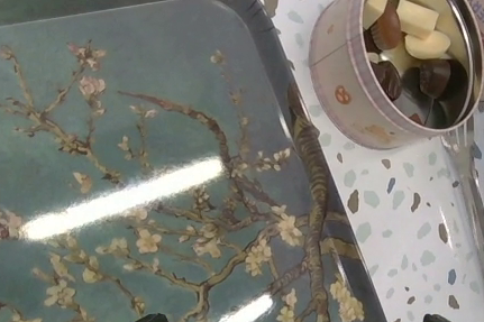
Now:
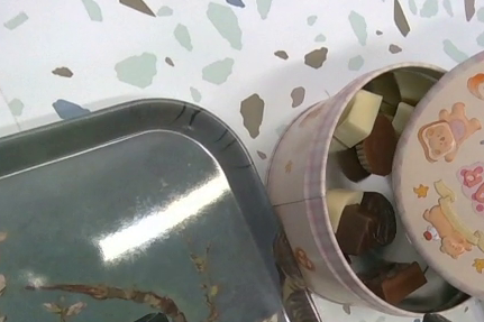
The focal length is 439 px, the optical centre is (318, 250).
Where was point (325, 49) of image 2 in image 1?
out of view
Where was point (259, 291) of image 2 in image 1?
[277, 128]
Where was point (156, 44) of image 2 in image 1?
out of view
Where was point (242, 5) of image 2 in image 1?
out of view
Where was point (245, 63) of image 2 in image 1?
out of view
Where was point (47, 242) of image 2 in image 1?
[132, 63]
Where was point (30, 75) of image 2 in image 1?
out of view
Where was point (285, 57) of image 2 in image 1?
out of view
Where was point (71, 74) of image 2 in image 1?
out of view
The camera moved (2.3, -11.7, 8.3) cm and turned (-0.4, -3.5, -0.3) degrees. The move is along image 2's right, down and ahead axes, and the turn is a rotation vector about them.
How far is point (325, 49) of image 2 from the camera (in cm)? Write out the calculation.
Match in image 1: out of view, so can't triangulate
Depth ≈ 27.3 cm
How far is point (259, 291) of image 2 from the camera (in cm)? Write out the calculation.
Match in image 1: (277, 128)
Lens distortion: small
Without the rotation = (277, 128) rotated by (0.4, 3.5, 0.3) degrees = (305, 125)
Disparity in y = 125 − 291 = -166 px
Pixels from centre = 125 − 250 = -125 px
Depth = (focal length × move down − pixels from centre × move ahead) ÷ disparity = (439 × (-11.7) − (-125) × 8.3) ÷ (-166) = (-5136.3 − (-1037.5)) ÷ (-166) = -4098.8 ÷ (-166) = 24.7 cm
